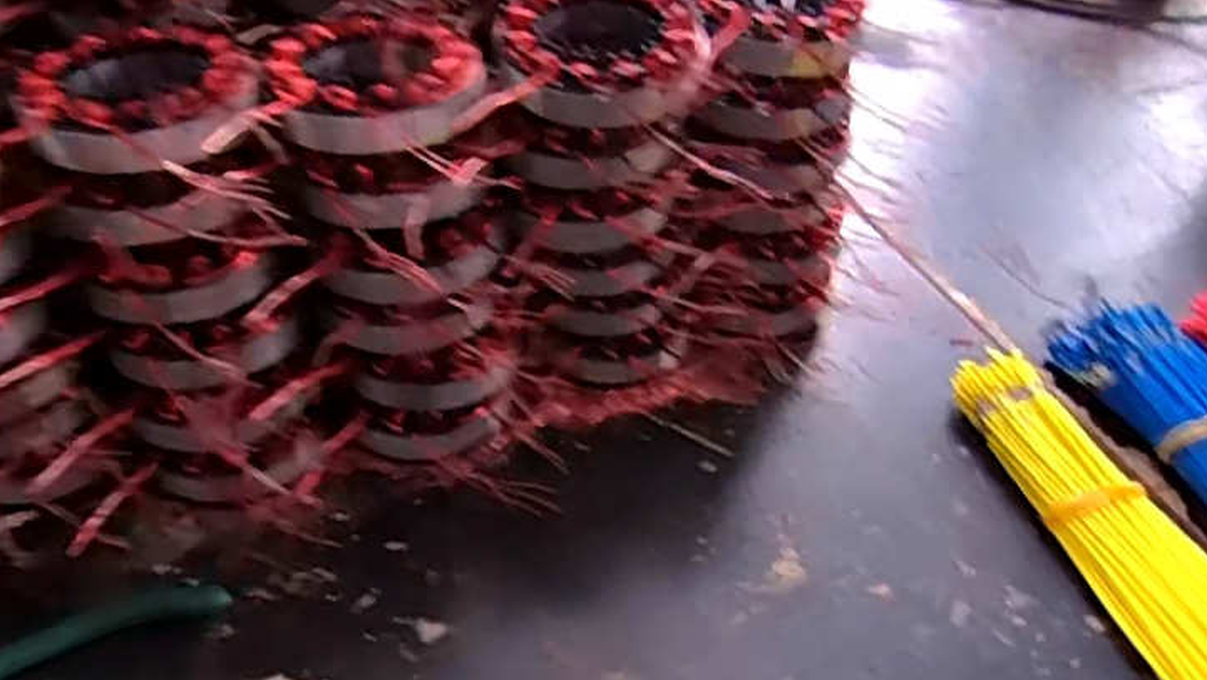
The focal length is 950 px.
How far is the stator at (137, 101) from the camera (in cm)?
37.1
